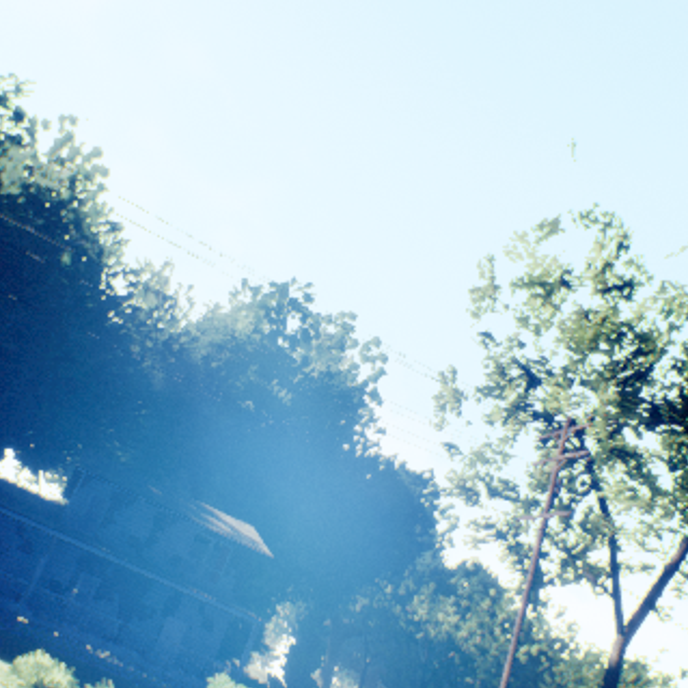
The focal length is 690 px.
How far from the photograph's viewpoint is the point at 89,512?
34.2 metres

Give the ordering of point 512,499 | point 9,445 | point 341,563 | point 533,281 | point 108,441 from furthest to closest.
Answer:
point 341,563 → point 108,441 → point 9,445 → point 512,499 → point 533,281

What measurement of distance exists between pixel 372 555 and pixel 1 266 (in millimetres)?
39314

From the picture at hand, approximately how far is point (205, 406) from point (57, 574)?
30820 mm

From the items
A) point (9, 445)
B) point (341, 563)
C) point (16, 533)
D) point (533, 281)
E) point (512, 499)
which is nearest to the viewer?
point (533, 281)

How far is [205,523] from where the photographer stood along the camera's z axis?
35648mm

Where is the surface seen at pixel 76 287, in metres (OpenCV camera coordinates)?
(-18.94, -3.68, 47.64)

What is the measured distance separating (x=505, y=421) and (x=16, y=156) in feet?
139

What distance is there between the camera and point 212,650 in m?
34.3

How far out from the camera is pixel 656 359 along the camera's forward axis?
2287 centimetres

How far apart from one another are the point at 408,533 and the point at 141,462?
25998 mm

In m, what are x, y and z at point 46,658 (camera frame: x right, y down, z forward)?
(-7.72, 8.19, 16.60)

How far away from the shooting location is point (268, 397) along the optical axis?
57.1 metres

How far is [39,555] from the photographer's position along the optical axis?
32.2 meters

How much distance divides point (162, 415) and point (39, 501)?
26.8 metres

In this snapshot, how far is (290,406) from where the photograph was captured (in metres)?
56.4

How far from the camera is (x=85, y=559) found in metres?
33.1

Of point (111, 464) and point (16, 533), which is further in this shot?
point (111, 464)

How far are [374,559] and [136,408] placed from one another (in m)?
25.3

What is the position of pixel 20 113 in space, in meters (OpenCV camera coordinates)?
(-24.19, -16.79, 51.14)

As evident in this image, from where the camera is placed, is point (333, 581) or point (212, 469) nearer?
point (212, 469)

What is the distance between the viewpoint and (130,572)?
33.8 metres

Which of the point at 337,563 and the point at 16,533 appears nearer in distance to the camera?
the point at 16,533
